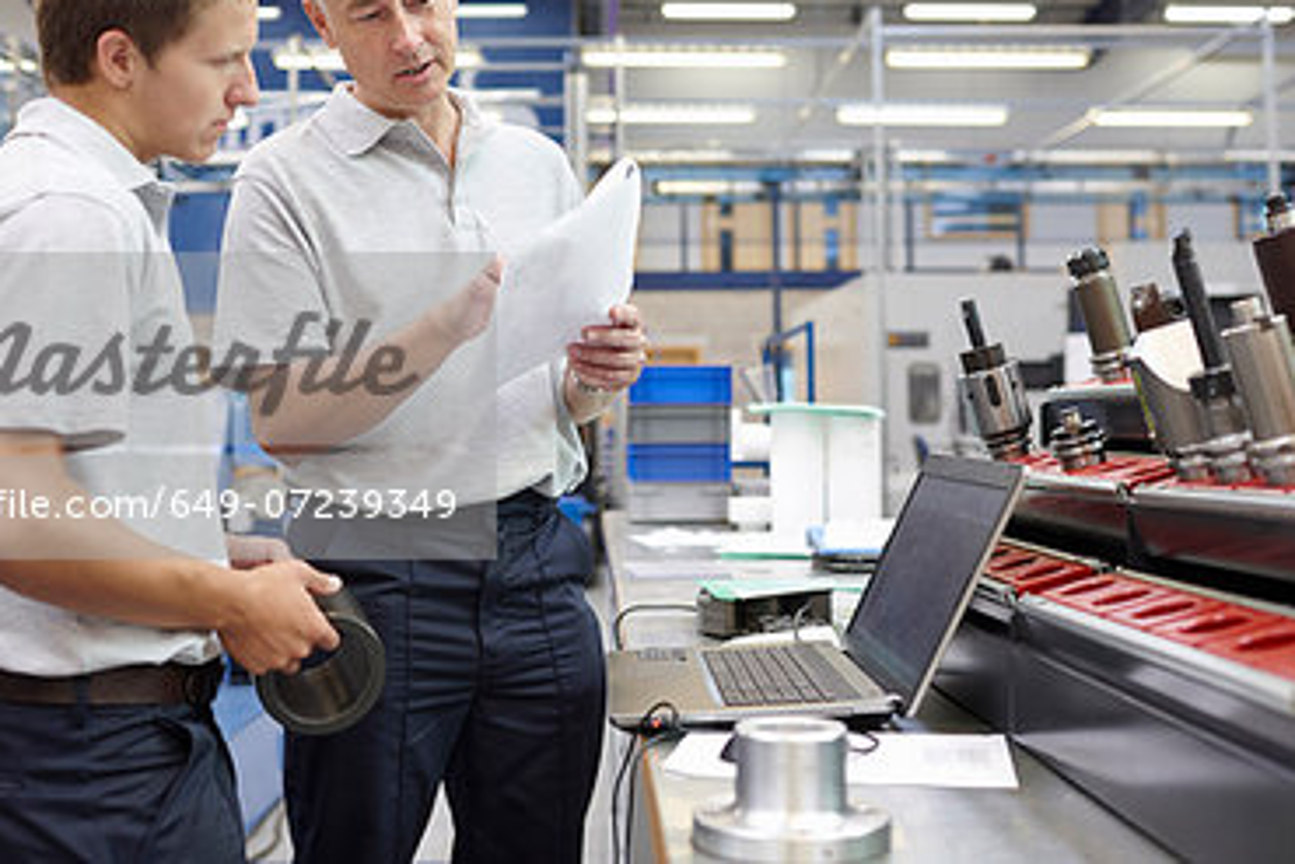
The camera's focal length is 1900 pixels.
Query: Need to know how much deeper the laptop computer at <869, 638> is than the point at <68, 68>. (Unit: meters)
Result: 0.28 metres
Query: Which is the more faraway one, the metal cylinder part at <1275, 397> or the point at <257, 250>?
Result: the point at <257, 250>
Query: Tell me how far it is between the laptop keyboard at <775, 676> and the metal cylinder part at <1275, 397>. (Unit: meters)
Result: 0.57 metres
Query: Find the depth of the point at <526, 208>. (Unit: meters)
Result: 2.03 metres
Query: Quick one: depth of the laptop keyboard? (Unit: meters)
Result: 1.83 metres
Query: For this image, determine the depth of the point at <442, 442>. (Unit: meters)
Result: 1.90 metres
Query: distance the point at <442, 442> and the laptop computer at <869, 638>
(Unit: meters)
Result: 0.47 metres
